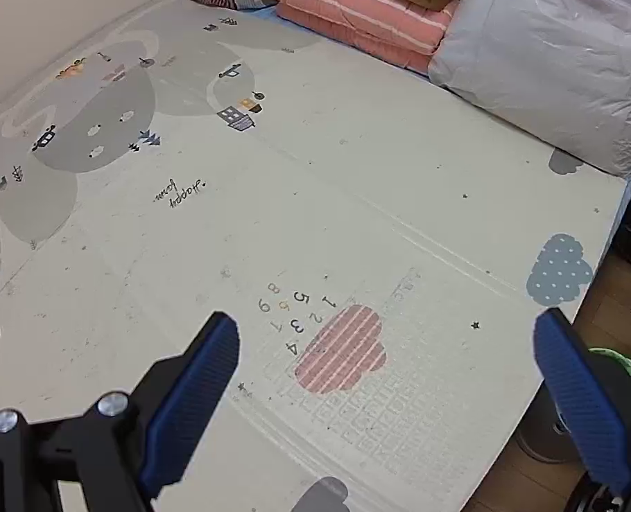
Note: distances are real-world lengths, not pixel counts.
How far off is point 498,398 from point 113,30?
1668mm

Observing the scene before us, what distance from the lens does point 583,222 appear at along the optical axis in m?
0.689

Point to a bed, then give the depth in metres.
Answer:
(259, 197), 0.804 metres

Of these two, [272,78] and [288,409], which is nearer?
[288,409]

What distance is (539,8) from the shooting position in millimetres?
628

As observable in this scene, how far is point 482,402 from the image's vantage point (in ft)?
1.842

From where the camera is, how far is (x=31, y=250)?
31.33 inches

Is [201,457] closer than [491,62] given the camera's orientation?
Yes

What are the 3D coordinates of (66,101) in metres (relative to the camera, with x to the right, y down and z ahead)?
(-0.796, -0.441, 1.100)

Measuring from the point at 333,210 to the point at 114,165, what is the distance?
21.05 inches

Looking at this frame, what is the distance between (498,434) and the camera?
0.532 m

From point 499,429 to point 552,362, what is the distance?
52.9 cm

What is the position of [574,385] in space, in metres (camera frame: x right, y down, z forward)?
(0.061, 0.034, 0.086)

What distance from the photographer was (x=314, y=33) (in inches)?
43.46

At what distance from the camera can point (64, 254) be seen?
2.544 feet

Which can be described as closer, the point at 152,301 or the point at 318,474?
the point at 318,474

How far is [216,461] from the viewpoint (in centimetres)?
56.2

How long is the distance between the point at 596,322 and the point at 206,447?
1102 mm
